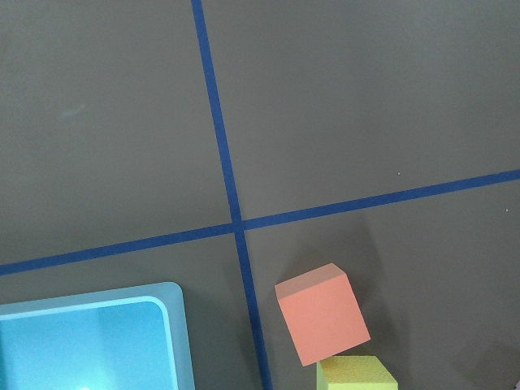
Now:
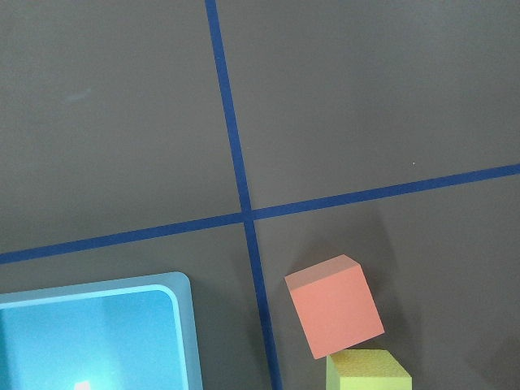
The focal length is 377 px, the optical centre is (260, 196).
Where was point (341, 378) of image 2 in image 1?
[329, 384]
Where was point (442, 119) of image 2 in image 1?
[426, 130]
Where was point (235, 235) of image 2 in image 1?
[226, 245]
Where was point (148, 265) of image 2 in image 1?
[141, 275]
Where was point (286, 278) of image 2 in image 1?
[276, 286]
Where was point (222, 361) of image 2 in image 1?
[214, 369]
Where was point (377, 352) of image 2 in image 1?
[365, 358]
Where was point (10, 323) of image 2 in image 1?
[9, 335]
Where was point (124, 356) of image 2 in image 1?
[119, 365]
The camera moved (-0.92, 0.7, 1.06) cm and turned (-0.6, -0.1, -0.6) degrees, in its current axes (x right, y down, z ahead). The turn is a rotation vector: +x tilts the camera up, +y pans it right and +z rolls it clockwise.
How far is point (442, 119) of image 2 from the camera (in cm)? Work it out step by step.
Same point in image 1: (426, 130)
Lens distortion: small
Corrected for the turn = (426, 130) rotated by (0.6, 0.1, 0.6) degrees = (428, 128)
Parallax in x = 428 − 442 = -14 px
Pixels from centre = 428 − 260 = 168 px
Depth = (focal length × move right − pixels from centre × move ahead) / parallax = (377 × (-0.92) − 168 × 1.06) / (-14) = (-346.84 − 178.08) / (-14) = -524.92 / (-14) = 37.5 cm
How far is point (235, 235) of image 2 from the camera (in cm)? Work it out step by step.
Same point in image 1: (226, 245)
Lens distortion: small
Corrected for the turn = (226, 245) rotated by (0.6, 0.1, 0.6) degrees = (226, 241)
Parallax in x = 226 − 235 = -9 px, too small to triangulate
Depth ≈ 37.1 cm
